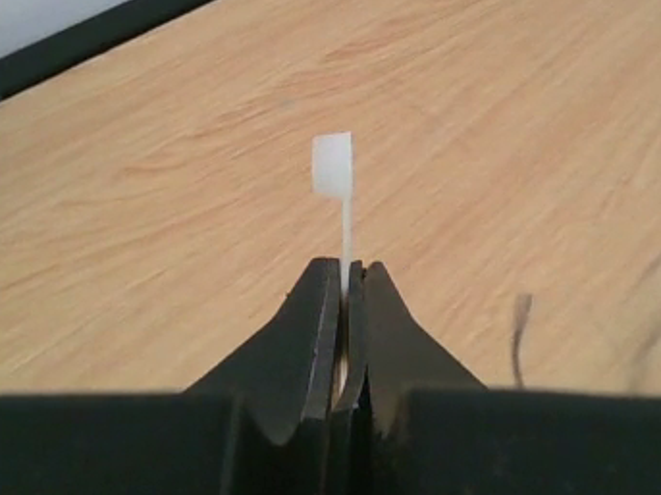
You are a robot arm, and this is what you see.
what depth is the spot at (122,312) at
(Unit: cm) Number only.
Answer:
34.9
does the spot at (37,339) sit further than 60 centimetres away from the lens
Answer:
No.
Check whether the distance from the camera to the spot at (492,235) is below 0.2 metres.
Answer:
No.
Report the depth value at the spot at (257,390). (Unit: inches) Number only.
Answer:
3.3
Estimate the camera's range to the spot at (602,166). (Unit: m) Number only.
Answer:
0.463
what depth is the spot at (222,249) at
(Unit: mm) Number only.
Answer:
376
